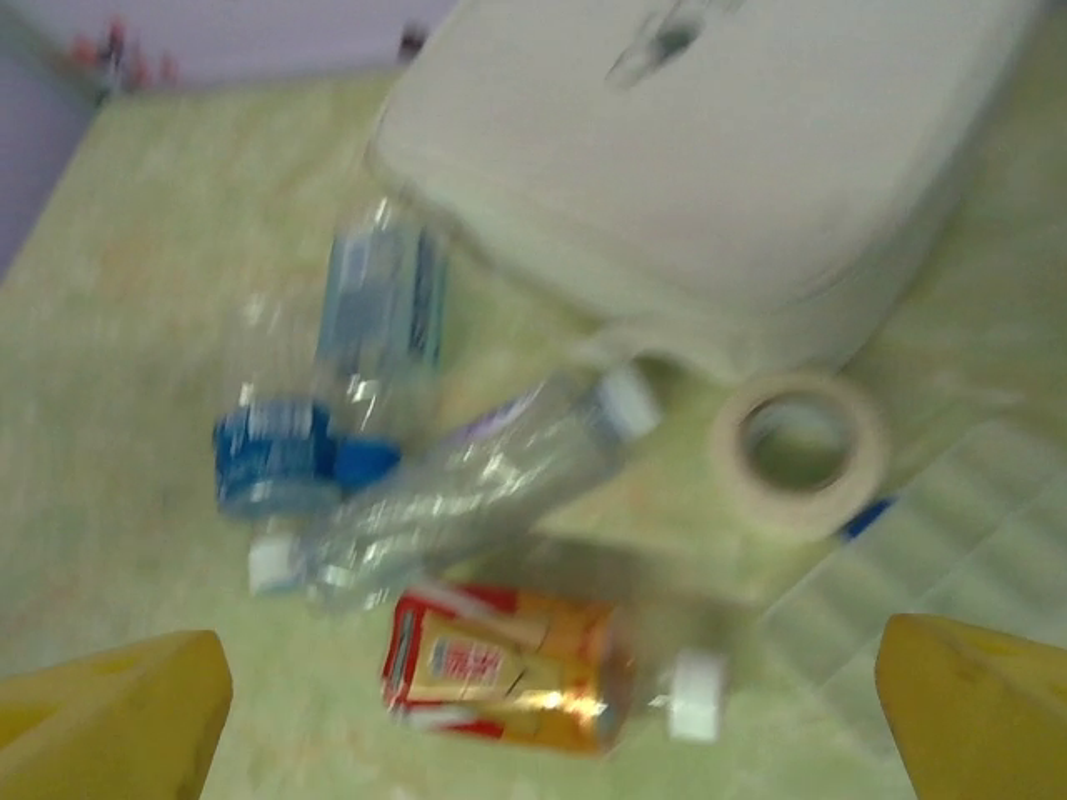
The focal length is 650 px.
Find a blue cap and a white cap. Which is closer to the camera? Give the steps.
Blue cap: at (364, 462), depth: about 32.0 cm
White cap: at (697, 684), depth: about 23.2 cm
Comparison: 23.2 < 32.0
Answer: white cap
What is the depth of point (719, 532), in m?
0.290
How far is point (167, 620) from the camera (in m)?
0.376
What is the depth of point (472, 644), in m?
0.250
